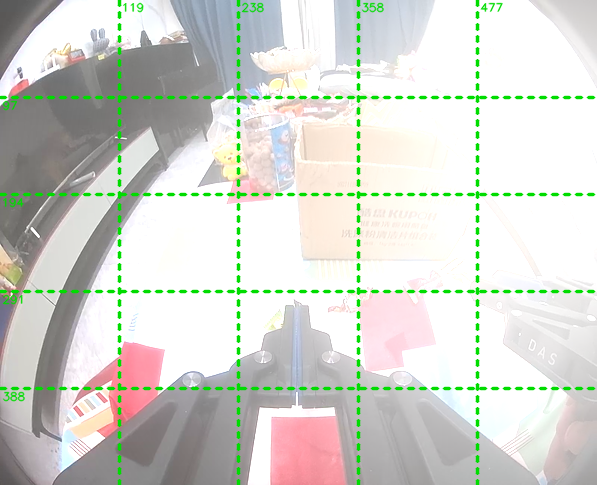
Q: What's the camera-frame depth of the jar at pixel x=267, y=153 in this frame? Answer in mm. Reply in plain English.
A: Seen from the camera, the jar at pixel x=267, y=153 lies at a depth of 378 mm.
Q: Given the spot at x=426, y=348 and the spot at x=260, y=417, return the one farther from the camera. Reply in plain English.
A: Between the spot at x=426, y=348 and the spot at x=260, y=417, the one lying at greater depth is the spot at x=426, y=348.
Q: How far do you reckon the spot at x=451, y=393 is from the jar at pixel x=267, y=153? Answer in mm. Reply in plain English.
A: A string stretched from the spot at x=451, y=393 to the jar at pixel x=267, y=153 would measure 457 mm.
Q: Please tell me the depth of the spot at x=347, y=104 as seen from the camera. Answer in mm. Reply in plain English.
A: Looking through the camera, the spot at x=347, y=104 is about 491 mm away.
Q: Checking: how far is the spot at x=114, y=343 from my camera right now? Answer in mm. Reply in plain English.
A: The estimated depth of the spot at x=114, y=343 from the camera is 653 mm.
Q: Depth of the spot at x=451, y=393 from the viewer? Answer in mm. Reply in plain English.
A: Looking through the camera, the spot at x=451, y=393 is about 185 mm away.
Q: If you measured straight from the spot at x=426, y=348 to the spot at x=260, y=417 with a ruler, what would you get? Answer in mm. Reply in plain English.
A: Measured in 3D, the distance from the spot at x=426, y=348 to the spot at x=260, y=417 is 208 mm.
